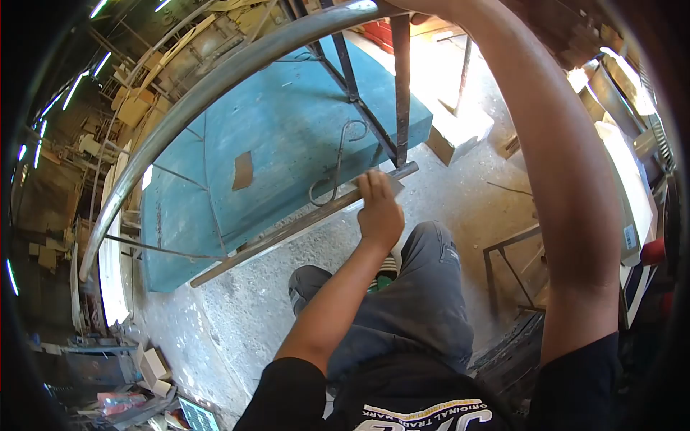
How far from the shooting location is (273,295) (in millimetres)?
1158

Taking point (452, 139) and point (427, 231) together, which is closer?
point (427, 231)

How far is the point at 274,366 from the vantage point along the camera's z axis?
268 millimetres

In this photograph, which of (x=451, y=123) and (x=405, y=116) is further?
(x=451, y=123)

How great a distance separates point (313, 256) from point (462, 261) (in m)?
0.773

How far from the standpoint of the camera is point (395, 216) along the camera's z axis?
45.1 cm

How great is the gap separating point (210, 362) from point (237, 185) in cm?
162.7

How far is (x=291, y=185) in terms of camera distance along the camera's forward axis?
0.535m

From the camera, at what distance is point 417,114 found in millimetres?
503

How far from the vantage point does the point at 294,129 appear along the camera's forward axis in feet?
1.870

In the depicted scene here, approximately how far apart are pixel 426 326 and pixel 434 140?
0.966m

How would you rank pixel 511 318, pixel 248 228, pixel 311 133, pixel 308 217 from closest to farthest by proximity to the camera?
pixel 308 217
pixel 311 133
pixel 248 228
pixel 511 318

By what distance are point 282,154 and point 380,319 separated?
19.56 inches

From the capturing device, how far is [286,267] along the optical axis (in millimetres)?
1178

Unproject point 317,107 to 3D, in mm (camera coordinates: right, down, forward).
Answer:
(-79, -347, 575)

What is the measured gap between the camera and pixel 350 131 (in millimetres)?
544

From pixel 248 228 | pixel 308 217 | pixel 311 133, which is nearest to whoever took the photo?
pixel 308 217

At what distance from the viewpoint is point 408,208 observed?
1.084 metres

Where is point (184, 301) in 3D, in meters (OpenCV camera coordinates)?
(-1.400, 0.661, 1.476)

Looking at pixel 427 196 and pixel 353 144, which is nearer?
pixel 353 144

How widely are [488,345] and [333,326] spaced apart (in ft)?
3.193

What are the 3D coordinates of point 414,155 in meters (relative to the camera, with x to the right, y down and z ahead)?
(0.395, -0.402, 1.152)

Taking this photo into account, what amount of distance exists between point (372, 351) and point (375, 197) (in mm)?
349
